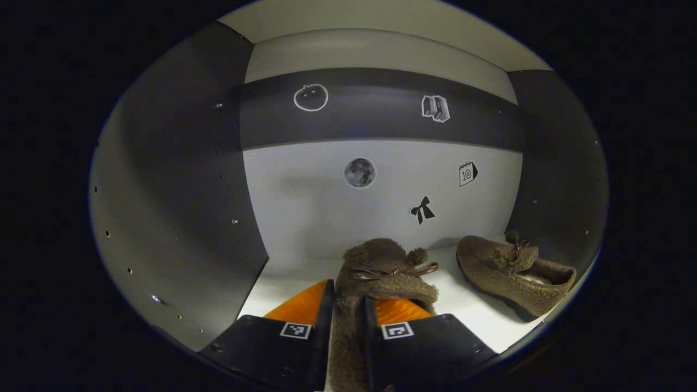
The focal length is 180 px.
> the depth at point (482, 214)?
~251 millimetres.
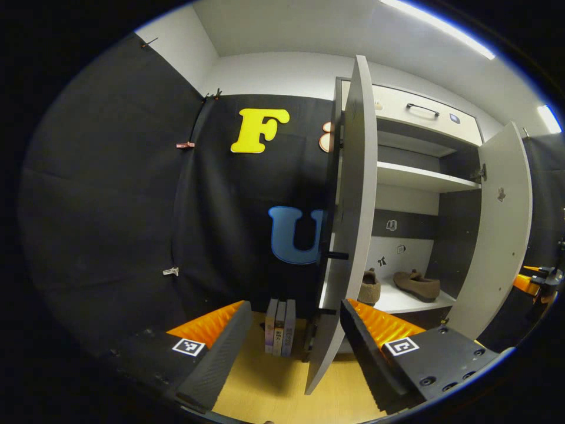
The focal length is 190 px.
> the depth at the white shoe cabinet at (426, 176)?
~434 millimetres.
